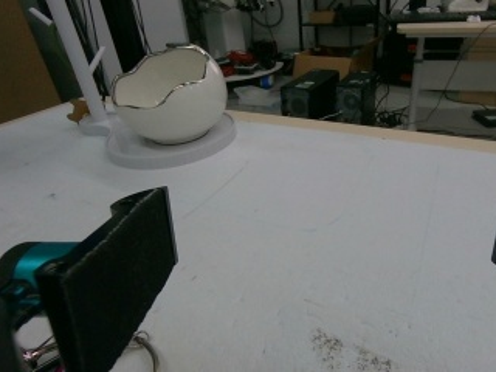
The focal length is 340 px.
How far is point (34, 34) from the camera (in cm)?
147.4
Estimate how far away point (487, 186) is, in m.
0.318
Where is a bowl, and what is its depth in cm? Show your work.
Location: (177, 113)
Opposite edges: (118, 114), (223, 79)
Apparent span = sqrt((223 - 118)^2 + (114 - 79)^2) = 111 px
Real span: about 12.5 cm
Distance = focal length * real span / apparent span = 340 * 12.5 / 111 = 38.3 cm
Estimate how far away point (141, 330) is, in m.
0.200
